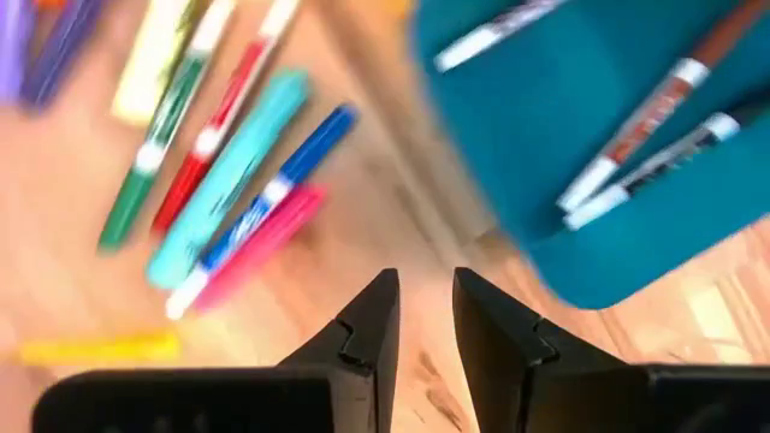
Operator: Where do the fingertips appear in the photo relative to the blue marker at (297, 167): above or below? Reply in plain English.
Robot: In the photo, the fingertips are below the blue marker at (297, 167).
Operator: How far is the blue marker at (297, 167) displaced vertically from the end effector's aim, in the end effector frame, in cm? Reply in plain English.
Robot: Relative to where the jaws point in the wrist view, the blue marker at (297, 167) is 1.2 centimetres up.
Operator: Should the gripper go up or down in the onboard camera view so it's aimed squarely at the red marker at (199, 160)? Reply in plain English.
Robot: To point straight at the red marker at (199, 160), the robot's hand shifts in its camera picture up.
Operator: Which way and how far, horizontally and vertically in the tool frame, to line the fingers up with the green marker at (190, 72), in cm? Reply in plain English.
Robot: The sideways and vertical offset from the gripper's axis to the green marker at (190, 72) is 10.5 centimetres to the left and 5.6 centimetres up.
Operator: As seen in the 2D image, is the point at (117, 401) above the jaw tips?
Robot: No.
